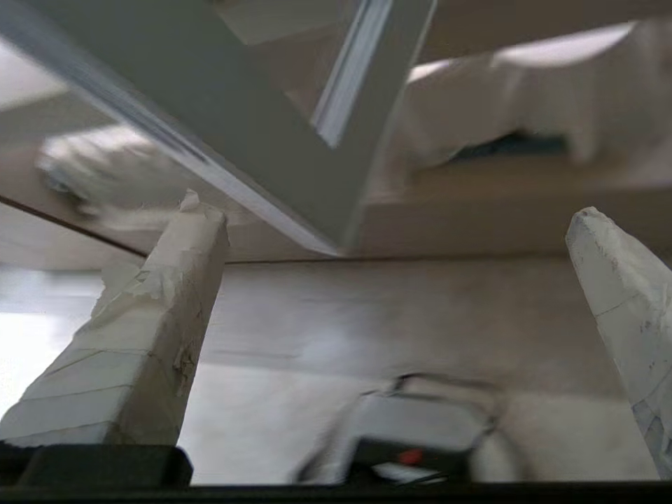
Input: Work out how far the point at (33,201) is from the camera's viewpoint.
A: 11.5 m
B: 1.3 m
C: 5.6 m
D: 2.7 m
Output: B
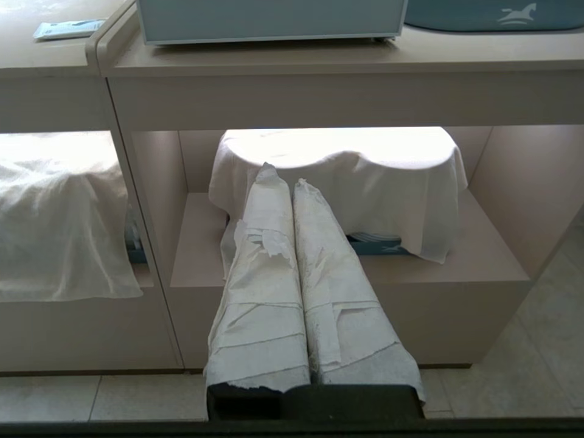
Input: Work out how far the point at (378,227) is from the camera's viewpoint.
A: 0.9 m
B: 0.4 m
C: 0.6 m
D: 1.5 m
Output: A
